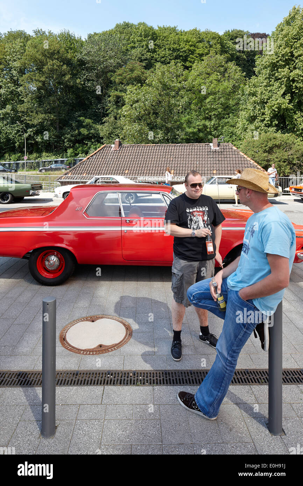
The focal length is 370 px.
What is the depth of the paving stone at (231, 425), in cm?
298.4
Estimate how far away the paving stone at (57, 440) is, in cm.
279.3
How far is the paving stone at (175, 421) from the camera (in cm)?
297.1
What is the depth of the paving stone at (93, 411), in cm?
313.7
